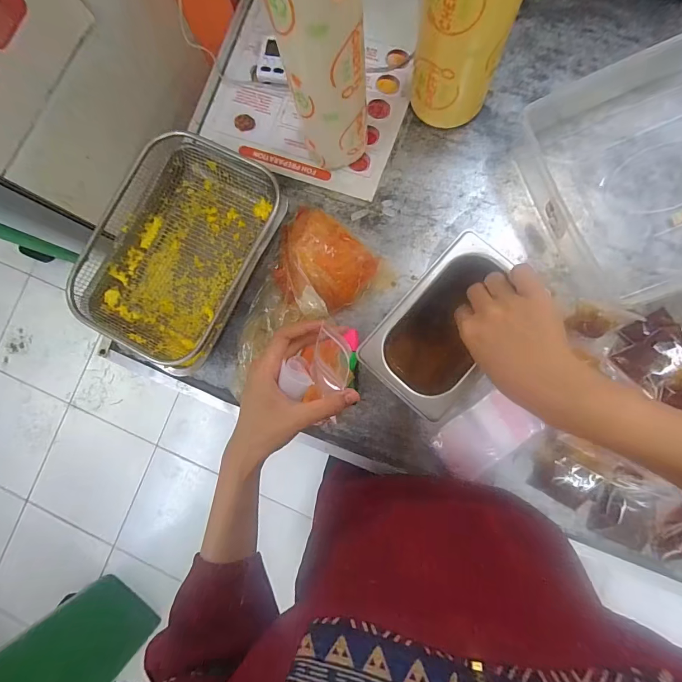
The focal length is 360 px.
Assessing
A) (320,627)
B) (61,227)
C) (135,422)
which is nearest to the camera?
(320,627)

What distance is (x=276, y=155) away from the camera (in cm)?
55.2

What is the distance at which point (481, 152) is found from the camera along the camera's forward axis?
20.34 inches

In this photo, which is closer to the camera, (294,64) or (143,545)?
(294,64)

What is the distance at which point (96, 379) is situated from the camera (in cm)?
137.7

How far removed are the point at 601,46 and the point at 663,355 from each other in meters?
0.44

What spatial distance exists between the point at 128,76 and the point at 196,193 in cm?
32.9

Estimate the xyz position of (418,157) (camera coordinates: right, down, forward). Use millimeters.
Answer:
(113, -267, 525)

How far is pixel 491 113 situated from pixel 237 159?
369 mm

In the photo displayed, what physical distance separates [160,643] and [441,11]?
63.5cm

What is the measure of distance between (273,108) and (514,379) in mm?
532

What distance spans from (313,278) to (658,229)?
1.525ft

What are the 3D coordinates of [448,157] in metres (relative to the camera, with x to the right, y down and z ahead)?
(0.155, -0.265, 0.521)

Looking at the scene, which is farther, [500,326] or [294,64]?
[294,64]

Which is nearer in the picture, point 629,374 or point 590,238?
point 629,374

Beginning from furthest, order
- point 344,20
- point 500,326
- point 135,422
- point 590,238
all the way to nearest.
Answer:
point 135,422, point 590,238, point 344,20, point 500,326

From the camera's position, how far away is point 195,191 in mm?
535

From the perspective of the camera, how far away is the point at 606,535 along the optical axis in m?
0.46

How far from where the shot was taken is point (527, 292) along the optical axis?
281 millimetres

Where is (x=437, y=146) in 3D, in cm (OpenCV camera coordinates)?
(14.0, -28.3, 52.4)

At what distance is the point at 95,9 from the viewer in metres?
0.57

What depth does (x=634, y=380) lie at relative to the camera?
43.6cm

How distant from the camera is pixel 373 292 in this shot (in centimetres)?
51.5
